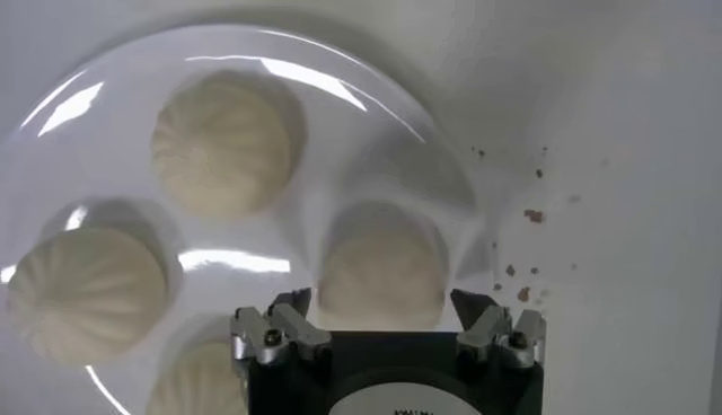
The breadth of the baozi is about 0.084 metres.
